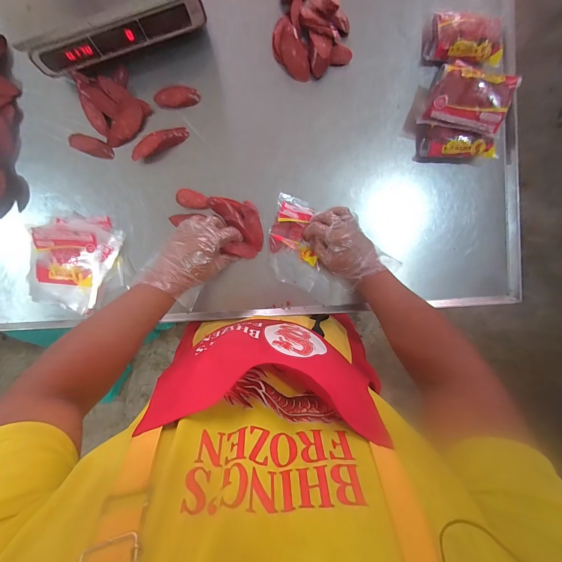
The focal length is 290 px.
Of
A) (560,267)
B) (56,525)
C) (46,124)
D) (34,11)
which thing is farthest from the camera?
(560,267)

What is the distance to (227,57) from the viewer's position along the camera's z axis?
627mm

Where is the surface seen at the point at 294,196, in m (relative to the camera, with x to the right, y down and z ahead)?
(0.028, -0.180, 0.620)

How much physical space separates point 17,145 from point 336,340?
0.795m

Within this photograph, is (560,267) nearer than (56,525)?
No

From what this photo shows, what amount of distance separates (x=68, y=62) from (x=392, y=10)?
2.146 ft

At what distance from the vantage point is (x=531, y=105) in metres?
1.431

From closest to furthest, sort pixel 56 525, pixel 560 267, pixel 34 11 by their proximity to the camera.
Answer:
pixel 56 525 < pixel 34 11 < pixel 560 267

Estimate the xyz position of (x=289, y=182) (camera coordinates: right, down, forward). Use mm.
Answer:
(19, -208, 618)

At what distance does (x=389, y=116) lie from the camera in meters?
0.610

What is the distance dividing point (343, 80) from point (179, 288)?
53.7cm

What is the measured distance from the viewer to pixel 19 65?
0.623m

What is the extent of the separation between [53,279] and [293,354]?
1.950ft

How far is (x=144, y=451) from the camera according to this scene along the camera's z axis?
0.753ft

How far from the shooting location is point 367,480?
0.726 ft

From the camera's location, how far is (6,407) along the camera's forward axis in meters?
0.315

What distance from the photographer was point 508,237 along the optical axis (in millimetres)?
609

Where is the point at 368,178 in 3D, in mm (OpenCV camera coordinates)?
(185, -215, 617)

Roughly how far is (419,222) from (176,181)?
533 millimetres

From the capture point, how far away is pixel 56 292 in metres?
0.649

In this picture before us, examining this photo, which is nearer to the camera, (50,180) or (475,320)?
(50,180)

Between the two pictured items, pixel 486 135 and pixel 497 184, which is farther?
pixel 497 184

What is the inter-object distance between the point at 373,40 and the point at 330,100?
0.142 m
